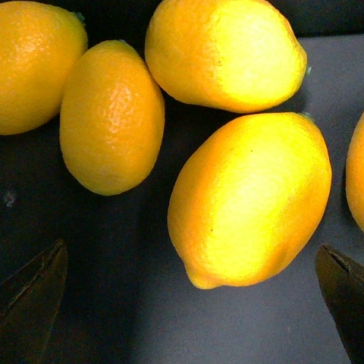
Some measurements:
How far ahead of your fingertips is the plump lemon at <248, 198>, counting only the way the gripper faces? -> 2.3 cm
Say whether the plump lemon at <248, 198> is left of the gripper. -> No
